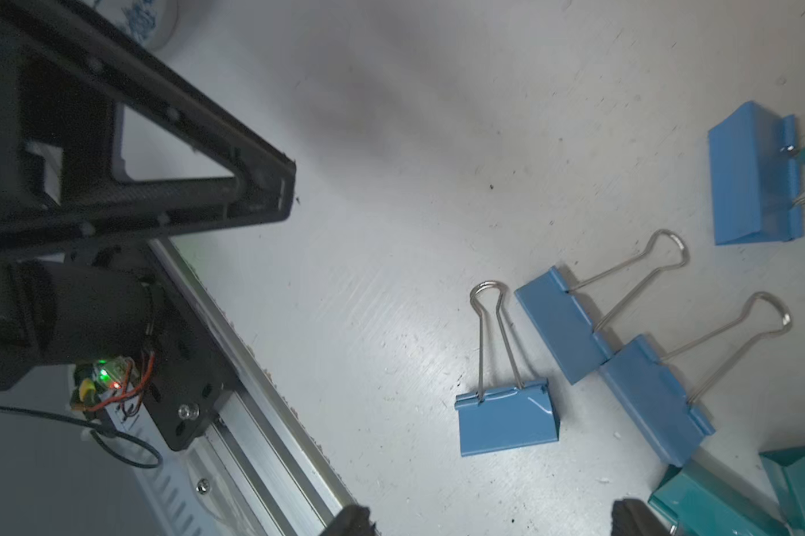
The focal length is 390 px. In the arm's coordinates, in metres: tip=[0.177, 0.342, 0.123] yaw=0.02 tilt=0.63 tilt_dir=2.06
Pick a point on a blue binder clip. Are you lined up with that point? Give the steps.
Blue binder clip: pixel (573, 338)
Where the gripper would land if lowered vertically: (526, 424)
Offset right in the image ≈ 0.022 m
Offset up in the image ≈ 0.039 m
Image right, in the arm's axes = (cos(yaw), sin(yaw)) = (cos(0.02), sin(0.02)) = (1.000, 0.020)
Image up, in the arm's axes = (-sin(yaw), cos(yaw)) = (-0.020, 1.000)
Move = offset right × image right + offset up × image up = 0.022 × (1.000, 0.020) + 0.039 × (-0.020, 1.000) = (0.021, 0.039) m
Target = tip + move = (0.177, 0.342) + (0.021, 0.039) = (0.198, 0.381) m
Length of the move = √(0.021² + 0.039²) = 0.044 m
Lined up (within 0.02 m)? 0.044 ≥ 0.02, so no
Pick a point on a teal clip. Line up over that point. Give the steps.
Teal clip: pixel (696, 501)
Where the gripper would land if lowered vertically: (526, 424)
Offset right in the image ≈ 0.070 m
Offset up in the image ≈ -0.022 m
Image right, in the arm's axes = (cos(yaw), sin(yaw)) = (cos(0.02), sin(0.02)) = (1.000, 0.020)
Image up, in the arm's axes = (-sin(yaw), cos(yaw)) = (-0.020, 1.000)
Move = offset right × image right + offset up × image up = 0.070 × (1.000, 0.020) + (-0.022) × (-0.020, 1.000) = (0.070, -0.021) m
Target = tip + move = (0.177, 0.342) + (0.070, -0.021) = (0.247, 0.321) m
Length of the move = √(0.070² + (-0.021)²) = 0.073 m
Lined up before moving (within 0.02 m)? 0.073 ≥ 0.02, so no
